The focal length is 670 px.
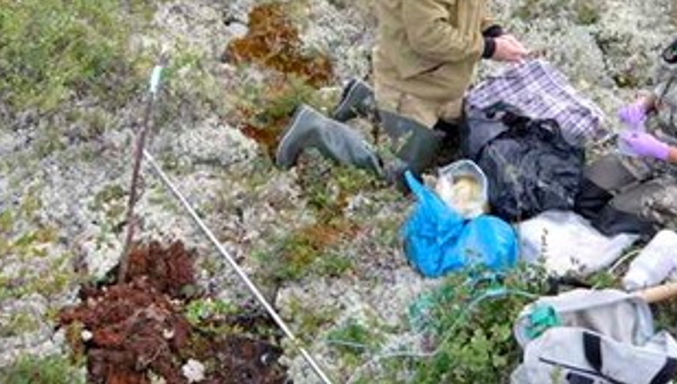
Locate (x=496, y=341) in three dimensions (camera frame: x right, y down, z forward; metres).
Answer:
(0.91, 0.86, 3.82)

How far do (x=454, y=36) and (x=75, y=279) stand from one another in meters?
3.18

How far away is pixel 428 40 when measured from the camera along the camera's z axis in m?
4.85

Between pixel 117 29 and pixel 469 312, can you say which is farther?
pixel 117 29

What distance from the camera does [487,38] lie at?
17.8ft

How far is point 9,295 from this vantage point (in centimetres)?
446

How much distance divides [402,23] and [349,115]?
132cm

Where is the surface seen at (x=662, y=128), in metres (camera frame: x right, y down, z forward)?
(2.35, -0.46, 4.79)

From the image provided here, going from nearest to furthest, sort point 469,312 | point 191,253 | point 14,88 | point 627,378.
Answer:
point 627,378
point 469,312
point 191,253
point 14,88

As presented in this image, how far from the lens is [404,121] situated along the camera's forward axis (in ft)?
17.7

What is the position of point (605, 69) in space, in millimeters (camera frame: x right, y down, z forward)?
(3011, -1375, 7483)

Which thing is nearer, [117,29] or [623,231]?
[623,231]

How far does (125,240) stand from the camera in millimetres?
4646

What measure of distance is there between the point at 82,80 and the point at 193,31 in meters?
1.81

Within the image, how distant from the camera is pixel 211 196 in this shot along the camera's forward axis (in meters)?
5.44

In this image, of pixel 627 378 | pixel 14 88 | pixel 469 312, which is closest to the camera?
pixel 627 378

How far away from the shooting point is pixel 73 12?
6.84 metres

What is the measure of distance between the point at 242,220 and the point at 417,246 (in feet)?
4.70

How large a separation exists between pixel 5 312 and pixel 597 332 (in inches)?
144

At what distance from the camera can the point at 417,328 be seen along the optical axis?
4.26 metres

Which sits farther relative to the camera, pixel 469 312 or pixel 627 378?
pixel 469 312

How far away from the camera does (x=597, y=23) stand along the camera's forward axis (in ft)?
27.1

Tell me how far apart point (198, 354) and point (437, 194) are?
80.8 inches
